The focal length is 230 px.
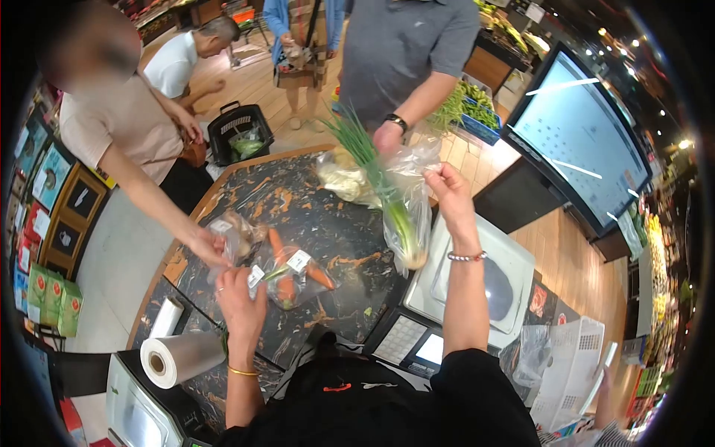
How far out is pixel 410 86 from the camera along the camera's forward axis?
608mm

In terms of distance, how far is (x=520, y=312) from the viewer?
1.521ft

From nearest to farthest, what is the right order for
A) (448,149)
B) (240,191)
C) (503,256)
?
(503,256) → (240,191) → (448,149)

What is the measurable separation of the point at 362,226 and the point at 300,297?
0.848 ft

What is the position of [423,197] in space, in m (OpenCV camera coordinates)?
(0.110, -0.059, 0.364)

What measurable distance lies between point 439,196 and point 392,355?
37.6 centimetres

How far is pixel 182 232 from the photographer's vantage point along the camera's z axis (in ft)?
1.24

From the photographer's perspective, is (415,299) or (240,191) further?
(240,191)

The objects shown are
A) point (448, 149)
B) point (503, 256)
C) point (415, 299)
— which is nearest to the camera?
point (415, 299)

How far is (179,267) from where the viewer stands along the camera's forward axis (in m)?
0.51

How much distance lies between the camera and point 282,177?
0.65 meters

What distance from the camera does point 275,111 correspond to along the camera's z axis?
1816 millimetres

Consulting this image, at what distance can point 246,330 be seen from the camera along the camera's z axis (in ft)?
1.00

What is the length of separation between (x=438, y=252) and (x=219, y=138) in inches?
61.02

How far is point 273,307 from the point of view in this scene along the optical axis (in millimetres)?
526

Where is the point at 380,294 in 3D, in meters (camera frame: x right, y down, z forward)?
(0.061, 0.158, 0.584)

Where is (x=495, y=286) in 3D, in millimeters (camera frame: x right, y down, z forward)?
(344, 130, 482)

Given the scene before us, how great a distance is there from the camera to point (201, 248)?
0.38 meters

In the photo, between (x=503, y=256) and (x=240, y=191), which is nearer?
(x=503, y=256)

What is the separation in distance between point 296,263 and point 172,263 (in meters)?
0.41

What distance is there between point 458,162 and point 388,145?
1.73 m

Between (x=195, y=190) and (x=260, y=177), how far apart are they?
1025 mm
